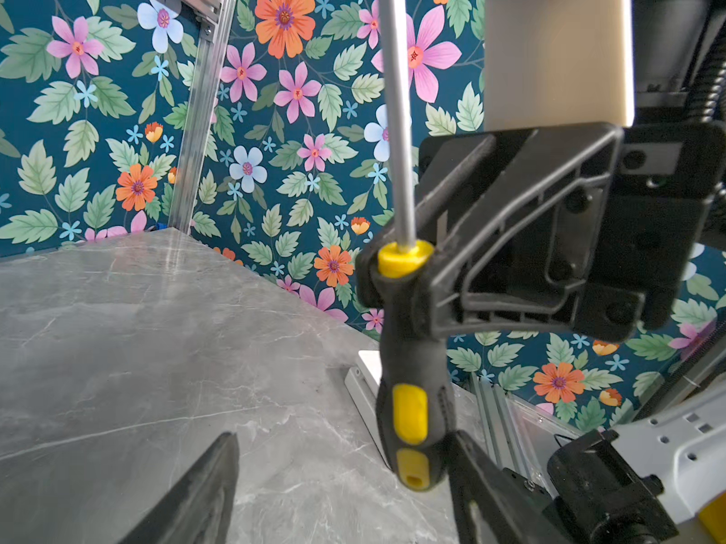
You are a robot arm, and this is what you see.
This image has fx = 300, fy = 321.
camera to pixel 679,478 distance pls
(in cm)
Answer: Around 26.3 cm.
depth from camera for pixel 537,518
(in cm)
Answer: It's 6.4 cm away.
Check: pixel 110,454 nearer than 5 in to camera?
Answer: No.
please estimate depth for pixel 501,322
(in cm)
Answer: Depth: 9.6 cm.
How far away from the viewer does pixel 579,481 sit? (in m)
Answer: The camera is 0.297 m from pixel 579,481.
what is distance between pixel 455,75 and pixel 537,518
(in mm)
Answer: Roughly 588 mm in a straight line.
